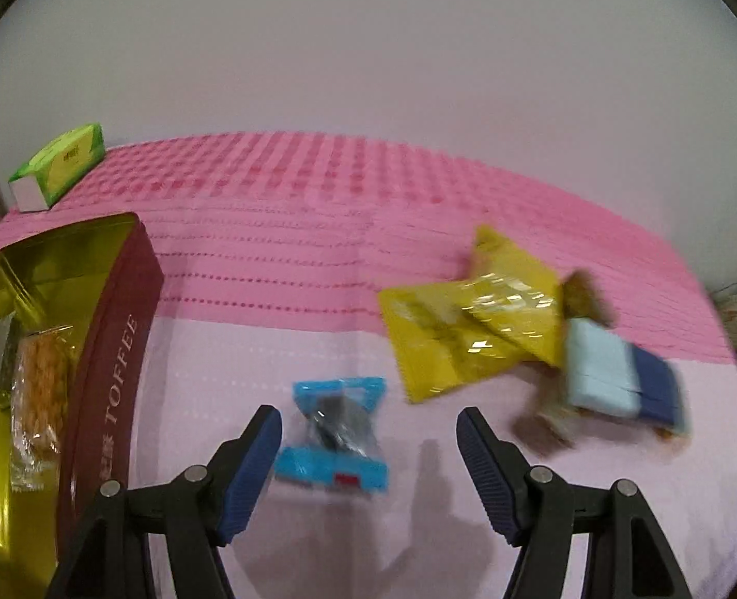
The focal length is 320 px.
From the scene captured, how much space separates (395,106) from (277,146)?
0.487 ft

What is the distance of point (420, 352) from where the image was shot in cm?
16.7

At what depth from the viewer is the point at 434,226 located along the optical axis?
9.93 inches

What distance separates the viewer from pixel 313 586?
8.9 cm

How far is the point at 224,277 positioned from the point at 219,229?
0.053m

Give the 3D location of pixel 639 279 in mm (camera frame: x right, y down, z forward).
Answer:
(324, -32, 276)

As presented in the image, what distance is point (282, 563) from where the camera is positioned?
0.308 feet

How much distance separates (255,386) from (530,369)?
0.521 feet

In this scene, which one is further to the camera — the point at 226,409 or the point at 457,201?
the point at 457,201

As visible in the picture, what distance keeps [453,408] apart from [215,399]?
121 mm

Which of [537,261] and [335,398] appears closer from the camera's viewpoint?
[335,398]

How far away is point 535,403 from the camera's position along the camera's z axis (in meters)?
0.159

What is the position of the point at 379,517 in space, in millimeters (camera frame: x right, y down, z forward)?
(5, 93, 113)

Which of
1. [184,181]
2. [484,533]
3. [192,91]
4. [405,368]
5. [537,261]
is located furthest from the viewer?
[192,91]

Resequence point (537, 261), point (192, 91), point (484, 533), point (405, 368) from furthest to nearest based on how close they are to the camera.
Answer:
point (192, 91), point (537, 261), point (405, 368), point (484, 533)

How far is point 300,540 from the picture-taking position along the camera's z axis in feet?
0.335

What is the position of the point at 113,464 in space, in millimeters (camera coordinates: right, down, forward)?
(-111, 69, 90)

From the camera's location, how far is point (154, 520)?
0.051 m

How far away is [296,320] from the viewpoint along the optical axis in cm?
17.5

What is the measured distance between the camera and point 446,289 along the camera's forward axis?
184 millimetres

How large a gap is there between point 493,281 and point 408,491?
116mm

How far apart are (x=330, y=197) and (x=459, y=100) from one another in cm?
22.2

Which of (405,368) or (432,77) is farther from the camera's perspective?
(432,77)
